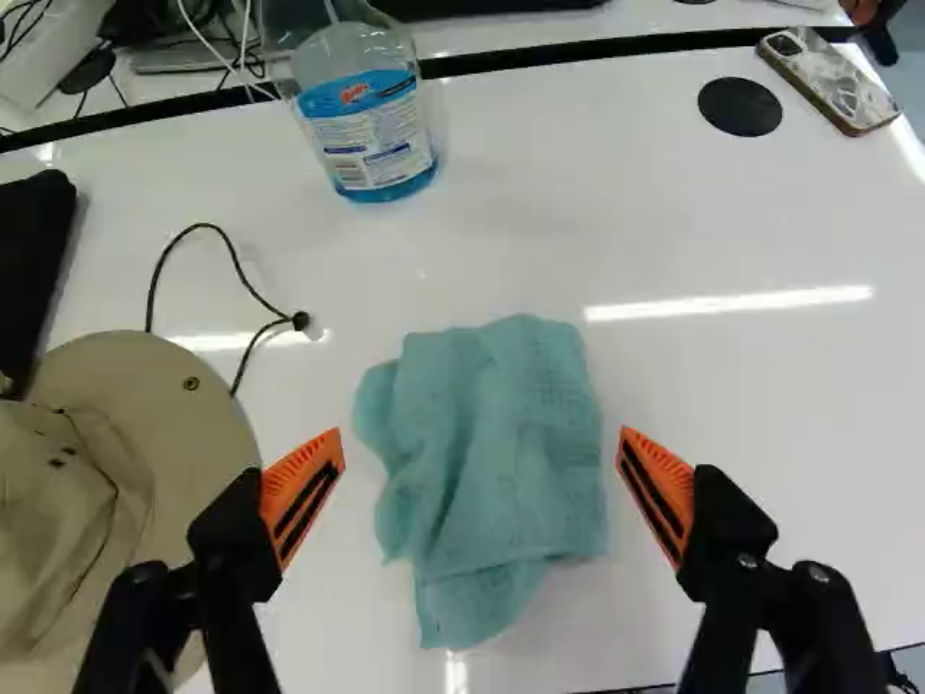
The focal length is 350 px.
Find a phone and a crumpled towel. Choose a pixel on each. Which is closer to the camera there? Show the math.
Phone: at (827, 78), depth ≈ 36.6 cm
Crumpled towel: at (499, 469), depth ≈ 23.0 cm
Depths: 23.0 < 36.6
Answer: crumpled towel
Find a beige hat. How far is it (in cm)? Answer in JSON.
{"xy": [138, 440], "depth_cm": 28.6}
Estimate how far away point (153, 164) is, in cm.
39.5
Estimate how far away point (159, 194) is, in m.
0.382
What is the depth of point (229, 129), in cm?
40.4
